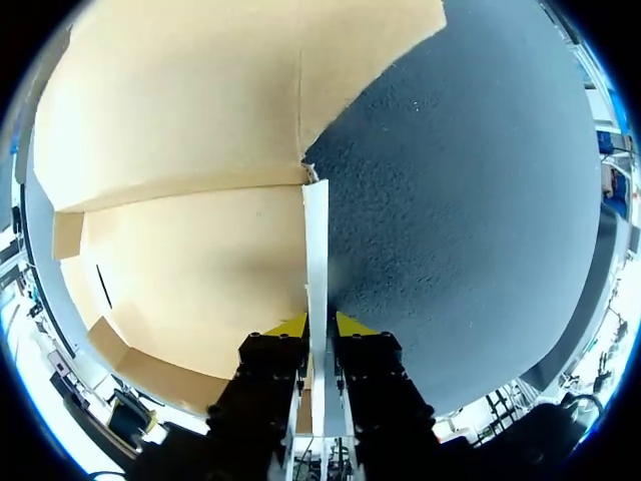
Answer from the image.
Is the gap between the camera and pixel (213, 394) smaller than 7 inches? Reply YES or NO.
YES
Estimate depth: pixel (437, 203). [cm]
9.1 centimeters
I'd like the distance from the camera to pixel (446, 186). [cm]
8.8 centimeters
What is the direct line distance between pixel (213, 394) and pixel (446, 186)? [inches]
7.8 inches
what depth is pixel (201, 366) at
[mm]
117 millimeters
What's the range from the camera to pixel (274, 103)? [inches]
2.9 inches
